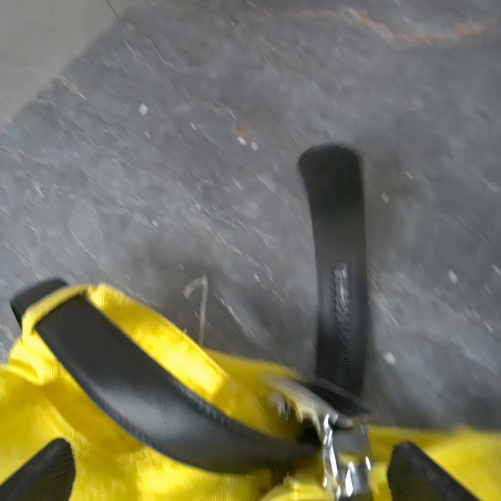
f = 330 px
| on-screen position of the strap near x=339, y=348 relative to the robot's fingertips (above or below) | Above. |
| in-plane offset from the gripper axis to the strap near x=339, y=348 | 7.2 centimetres to the right; 6.4 centimetres down. |
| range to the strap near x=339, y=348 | 23.4 centimetres. |
